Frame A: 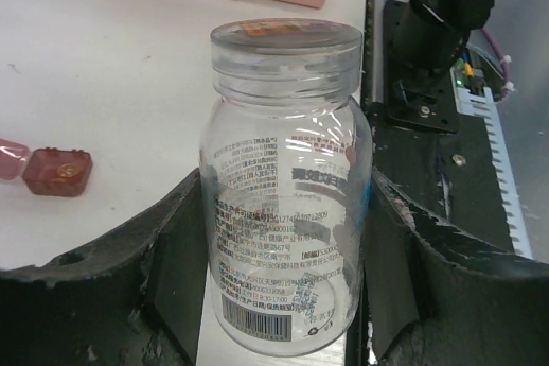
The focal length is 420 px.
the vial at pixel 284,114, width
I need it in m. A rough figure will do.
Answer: 0.05m
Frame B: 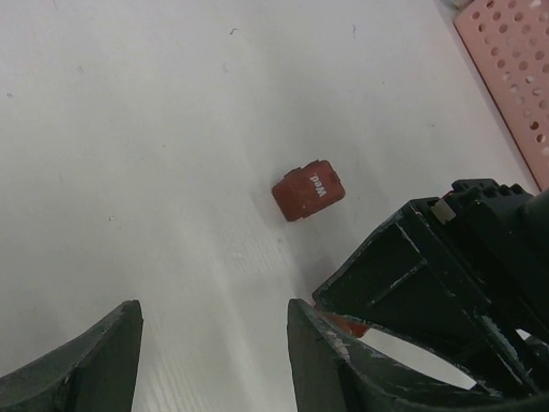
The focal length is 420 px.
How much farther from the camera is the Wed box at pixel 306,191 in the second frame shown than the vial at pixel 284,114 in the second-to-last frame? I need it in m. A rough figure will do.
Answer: 0.16m
